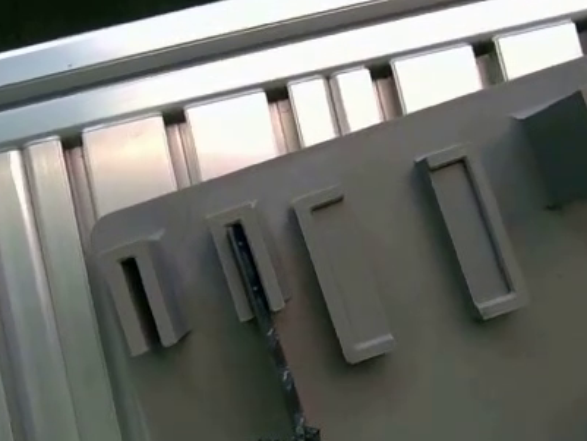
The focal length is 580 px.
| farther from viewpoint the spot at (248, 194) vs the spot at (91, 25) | spot at (91, 25) |
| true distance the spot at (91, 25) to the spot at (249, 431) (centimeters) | 102 |
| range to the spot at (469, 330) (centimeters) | 21 |
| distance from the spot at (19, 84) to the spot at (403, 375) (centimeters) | 18 |
